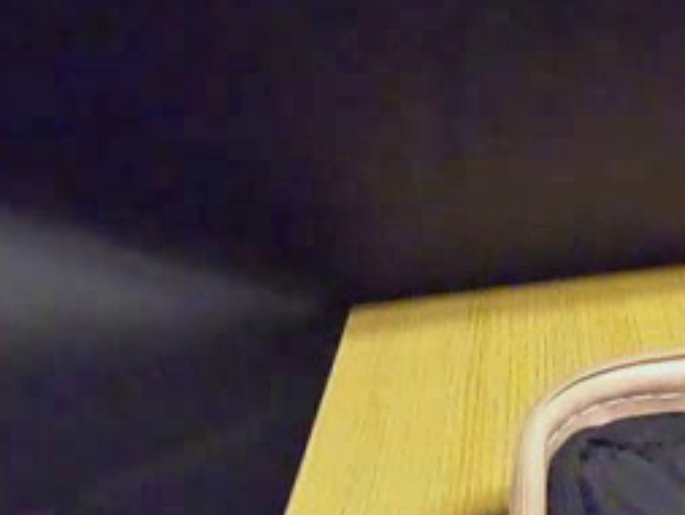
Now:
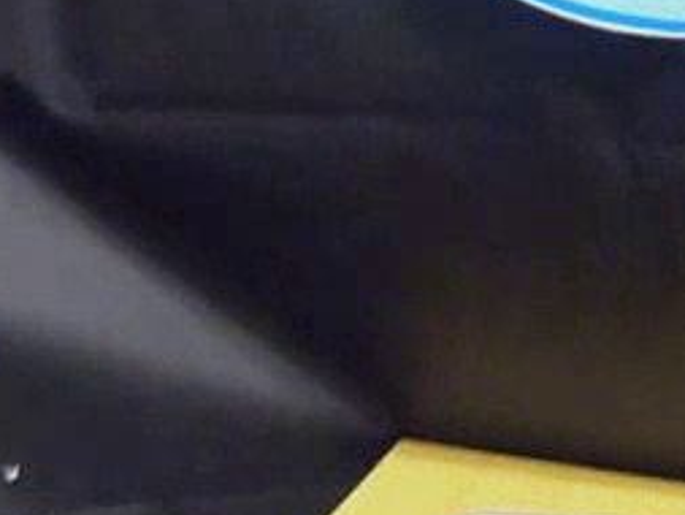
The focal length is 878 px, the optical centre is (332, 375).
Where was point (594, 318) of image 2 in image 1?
[619, 51]
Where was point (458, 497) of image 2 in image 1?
[477, 367]
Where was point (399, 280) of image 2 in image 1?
[277, 72]
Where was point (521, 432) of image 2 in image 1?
[533, 257]
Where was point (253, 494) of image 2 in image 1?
[180, 451]
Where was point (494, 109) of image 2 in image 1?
out of view
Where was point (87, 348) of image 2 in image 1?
out of view
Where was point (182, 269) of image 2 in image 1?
out of view
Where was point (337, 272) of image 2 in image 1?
[170, 91]
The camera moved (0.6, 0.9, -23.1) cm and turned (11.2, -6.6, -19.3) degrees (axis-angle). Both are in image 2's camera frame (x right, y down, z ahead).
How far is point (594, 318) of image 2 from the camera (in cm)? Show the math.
Same point in image 1: (619, 51)
Lens distortion: too large to triangulate
Depth by eye ≈ 51.7 cm
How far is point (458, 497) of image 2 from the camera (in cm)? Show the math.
Same point in image 1: (477, 367)
Lens distortion: too large to triangulate
Depth by eye ≈ 60.8 cm
